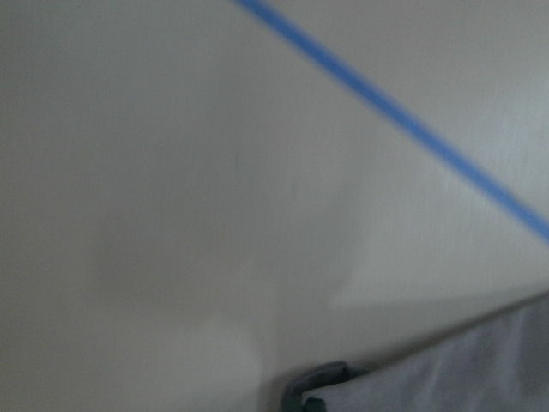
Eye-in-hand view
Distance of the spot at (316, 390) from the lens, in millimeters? 199 mm
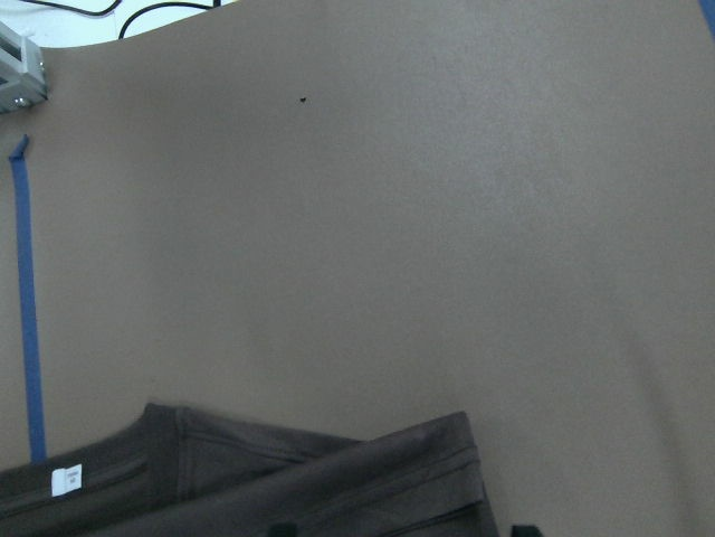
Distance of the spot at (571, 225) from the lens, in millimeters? 248 mm
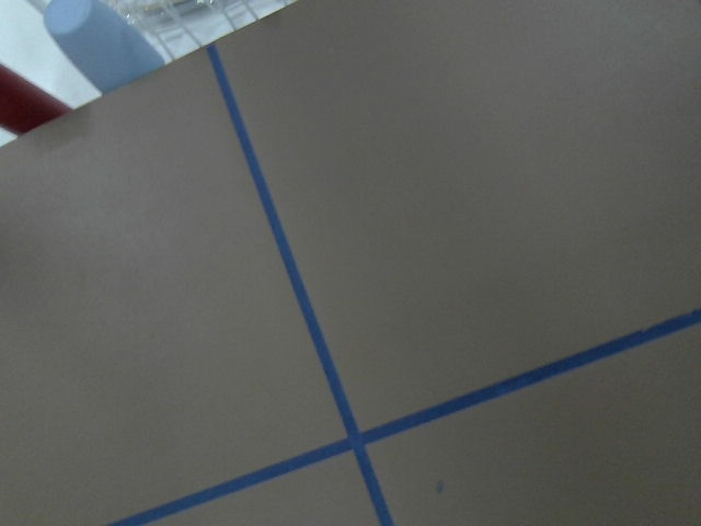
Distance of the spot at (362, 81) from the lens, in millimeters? 460 mm
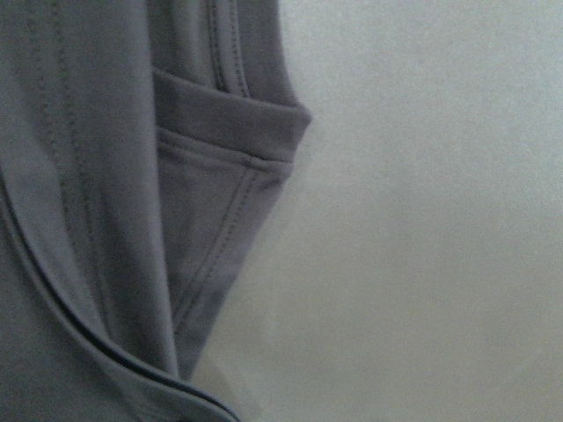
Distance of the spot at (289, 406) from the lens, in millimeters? 158 mm
